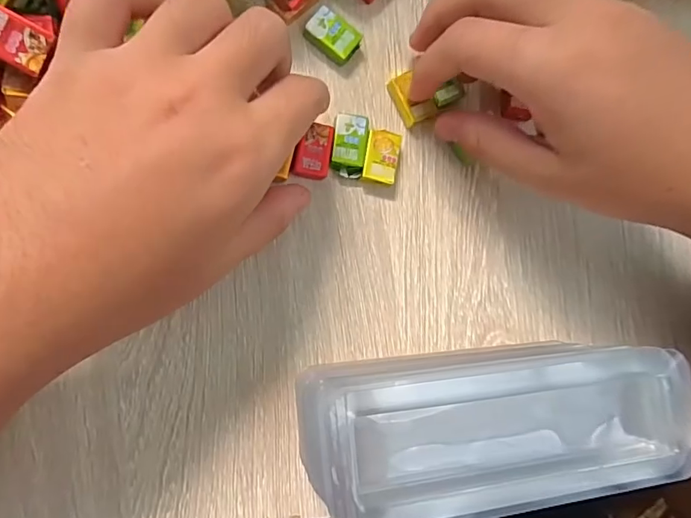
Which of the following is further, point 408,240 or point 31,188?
point 408,240

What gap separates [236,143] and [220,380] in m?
0.119

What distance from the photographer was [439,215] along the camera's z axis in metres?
0.246

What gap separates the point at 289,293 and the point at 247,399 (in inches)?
2.12

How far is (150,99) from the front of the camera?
0.142m

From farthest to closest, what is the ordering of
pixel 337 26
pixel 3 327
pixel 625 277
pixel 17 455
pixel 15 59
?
pixel 625 277, pixel 337 26, pixel 17 455, pixel 15 59, pixel 3 327

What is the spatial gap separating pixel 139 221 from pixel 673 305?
27.5 cm

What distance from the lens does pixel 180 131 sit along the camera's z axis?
5.56 inches

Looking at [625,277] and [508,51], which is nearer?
[508,51]

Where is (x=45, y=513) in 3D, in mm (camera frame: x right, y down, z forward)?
(-131, 111, 196)

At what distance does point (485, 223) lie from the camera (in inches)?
9.92

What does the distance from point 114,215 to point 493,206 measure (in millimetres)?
189

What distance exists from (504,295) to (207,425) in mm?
161

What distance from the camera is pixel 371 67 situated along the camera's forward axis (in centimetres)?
24.4

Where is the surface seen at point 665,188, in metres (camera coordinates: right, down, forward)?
(0.117, -0.026, 0.183)

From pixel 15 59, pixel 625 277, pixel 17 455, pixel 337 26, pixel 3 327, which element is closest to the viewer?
pixel 3 327

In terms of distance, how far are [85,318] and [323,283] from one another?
0.119m

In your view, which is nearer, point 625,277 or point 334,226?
point 334,226

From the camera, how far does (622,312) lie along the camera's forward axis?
26.7 cm

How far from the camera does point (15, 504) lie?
19.4 cm

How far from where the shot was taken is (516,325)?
251mm

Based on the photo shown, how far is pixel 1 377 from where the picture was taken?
0.408ft

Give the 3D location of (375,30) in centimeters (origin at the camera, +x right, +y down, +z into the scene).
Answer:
(1.5, -11.8, 24.6)
